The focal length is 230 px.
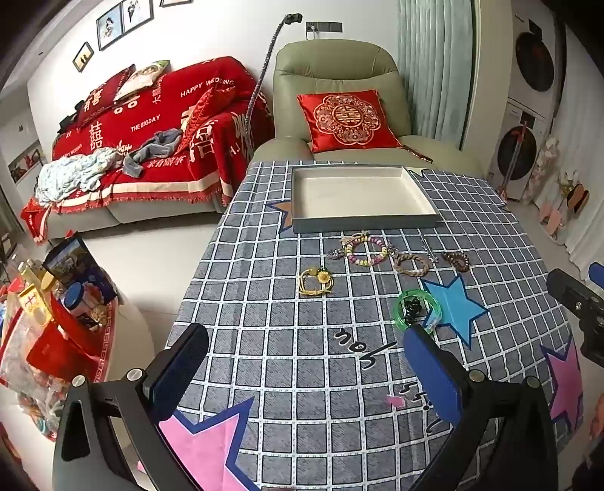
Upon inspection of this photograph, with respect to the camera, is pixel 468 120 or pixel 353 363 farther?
pixel 468 120

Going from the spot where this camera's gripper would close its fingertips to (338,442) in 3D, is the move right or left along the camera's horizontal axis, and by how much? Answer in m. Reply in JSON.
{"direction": "right", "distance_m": 0.038}

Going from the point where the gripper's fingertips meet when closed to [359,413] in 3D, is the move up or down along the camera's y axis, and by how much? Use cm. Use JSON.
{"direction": "down", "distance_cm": 14.4}

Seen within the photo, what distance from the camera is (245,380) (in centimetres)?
25.5

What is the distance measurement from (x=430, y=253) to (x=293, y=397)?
0.324m

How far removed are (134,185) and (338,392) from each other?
1347 millimetres

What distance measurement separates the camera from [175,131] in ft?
3.529

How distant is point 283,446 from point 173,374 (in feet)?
0.691

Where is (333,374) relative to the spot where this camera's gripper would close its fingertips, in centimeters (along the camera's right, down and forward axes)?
(3.5, 10.6, 12.6)

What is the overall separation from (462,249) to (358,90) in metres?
1.061

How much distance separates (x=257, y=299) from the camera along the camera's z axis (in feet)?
1.102

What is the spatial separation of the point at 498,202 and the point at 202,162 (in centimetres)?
111.7

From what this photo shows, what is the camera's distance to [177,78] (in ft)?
3.537

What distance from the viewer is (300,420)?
8.66 inches

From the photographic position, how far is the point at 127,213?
1144 mm

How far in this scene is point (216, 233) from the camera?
43.7cm

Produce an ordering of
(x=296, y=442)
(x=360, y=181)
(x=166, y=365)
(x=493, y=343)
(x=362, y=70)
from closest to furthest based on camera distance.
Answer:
(x=166, y=365) < (x=296, y=442) < (x=493, y=343) < (x=360, y=181) < (x=362, y=70)

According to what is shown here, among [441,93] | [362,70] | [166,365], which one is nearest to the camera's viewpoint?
[166,365]

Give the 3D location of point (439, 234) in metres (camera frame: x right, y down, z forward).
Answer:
(0.268, -0.046, 0.407)

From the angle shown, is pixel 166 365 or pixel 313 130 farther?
pixel 313 130

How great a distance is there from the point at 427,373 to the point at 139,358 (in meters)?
0.849

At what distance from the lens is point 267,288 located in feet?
1.143

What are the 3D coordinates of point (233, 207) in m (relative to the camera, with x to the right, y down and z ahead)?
(-0.157, -0.112, 0.491)

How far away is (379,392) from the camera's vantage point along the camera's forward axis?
23.4 centimetres

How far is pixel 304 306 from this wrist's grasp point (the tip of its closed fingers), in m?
0.196

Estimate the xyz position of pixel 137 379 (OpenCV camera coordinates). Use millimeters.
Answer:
(-61, 45, 60)

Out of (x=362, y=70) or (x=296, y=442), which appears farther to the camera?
(x=362, y=70)
